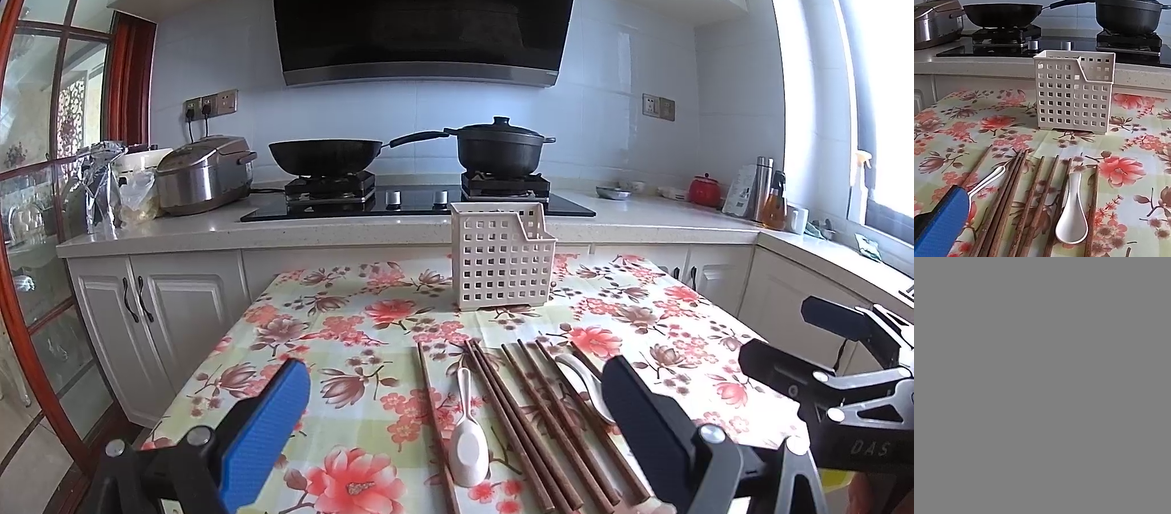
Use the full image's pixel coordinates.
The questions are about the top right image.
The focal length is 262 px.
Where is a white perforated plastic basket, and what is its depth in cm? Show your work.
Location: (1074, 95)
Endpoints: (1035, 88), (1112, 94)
Size in pixels = sqrt((1112 - 1035)^2 + (94 - 88)^2) = 77 px
Actual size: about 14.3 cm
Depth = focal length * actual size / size in pixels = 262 * 14.3 / 77 = 48.7 cm
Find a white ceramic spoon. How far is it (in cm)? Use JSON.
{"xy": [1072, 215], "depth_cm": 30.6}
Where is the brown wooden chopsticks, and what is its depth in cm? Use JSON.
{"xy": [1024, 215], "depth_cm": 30.2}
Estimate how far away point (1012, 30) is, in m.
0.880
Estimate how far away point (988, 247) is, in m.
0.251
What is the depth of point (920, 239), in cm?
6.7
